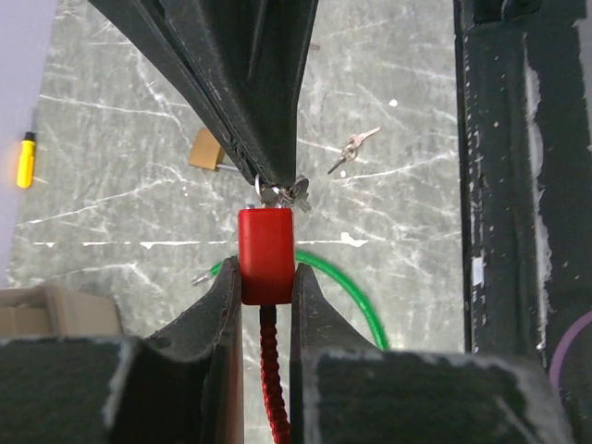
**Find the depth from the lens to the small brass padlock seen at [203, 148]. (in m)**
about 0.557m

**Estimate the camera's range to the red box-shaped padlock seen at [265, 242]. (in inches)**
about 4.9in

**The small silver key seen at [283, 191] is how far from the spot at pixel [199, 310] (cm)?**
about 6.1cm

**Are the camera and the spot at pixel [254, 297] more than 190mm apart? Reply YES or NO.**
NO

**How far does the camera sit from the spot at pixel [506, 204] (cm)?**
about 42.5cm

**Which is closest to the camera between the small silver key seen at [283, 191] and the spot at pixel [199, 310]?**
the spot at pixel [199, 310]

